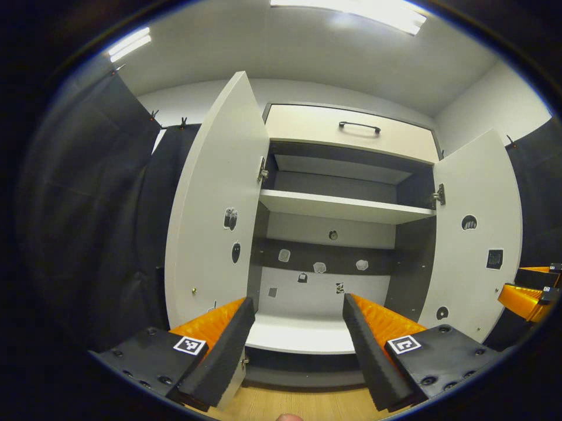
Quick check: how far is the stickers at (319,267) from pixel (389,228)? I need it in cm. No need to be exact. 32 centimeters.
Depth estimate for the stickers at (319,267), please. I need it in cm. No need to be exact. 66 centimeters.
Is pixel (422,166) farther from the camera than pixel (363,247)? No.
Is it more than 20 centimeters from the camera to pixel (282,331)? Yes.
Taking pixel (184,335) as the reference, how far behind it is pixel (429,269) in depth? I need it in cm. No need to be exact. 28 centimeters.
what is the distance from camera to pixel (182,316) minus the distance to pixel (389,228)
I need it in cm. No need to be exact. -47 centimeters.
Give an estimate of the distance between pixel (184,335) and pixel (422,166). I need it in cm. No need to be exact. 62 centimeters.
